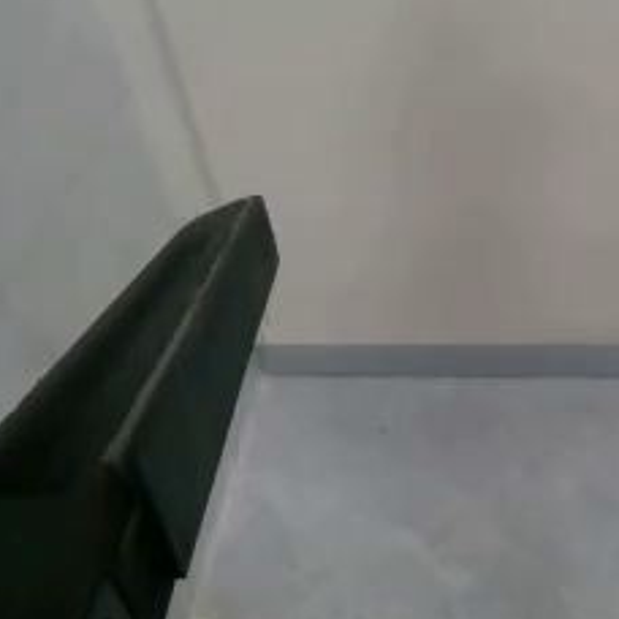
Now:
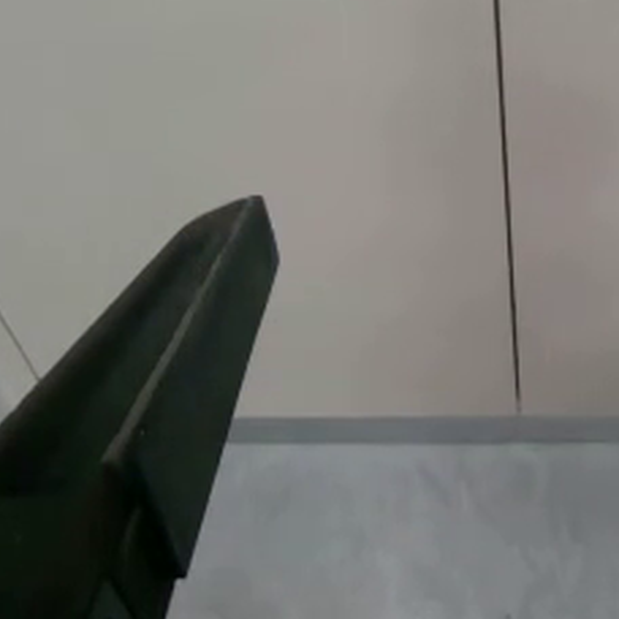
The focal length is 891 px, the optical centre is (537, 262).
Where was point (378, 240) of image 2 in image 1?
[601, 164]
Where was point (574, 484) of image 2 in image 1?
out of view
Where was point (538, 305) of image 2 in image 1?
out of view
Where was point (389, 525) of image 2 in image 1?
[562, 447]
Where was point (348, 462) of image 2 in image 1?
[515, 392]
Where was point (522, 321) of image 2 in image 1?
out of view
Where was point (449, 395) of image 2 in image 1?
out of view
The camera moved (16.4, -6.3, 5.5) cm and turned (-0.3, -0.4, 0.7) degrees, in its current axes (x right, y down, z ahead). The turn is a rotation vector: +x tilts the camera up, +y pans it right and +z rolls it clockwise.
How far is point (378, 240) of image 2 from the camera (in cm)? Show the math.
Same point in image 1: (601, 164)
Lens distortion: small
With the camera's turn undone = (601, 164) rotated by (0.3, 0.4, -0.7) degrees = (606, 158)
Shift in x = 606 - 378 = 228 px
Pixels from centre = 606 - 537 = 69 px
Depth = (focal length * move right - pixels from centre * move ahead) / shift = (891 * 16.4 - 69 * 5.5) / 228 = (14612.4 - 379.5) / 228 = 14232.9 / 228 = 62.4 cm
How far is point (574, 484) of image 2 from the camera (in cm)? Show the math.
Same point in image 1: out of view, so can't triangulate
Estimated depth: about 82.4 cm
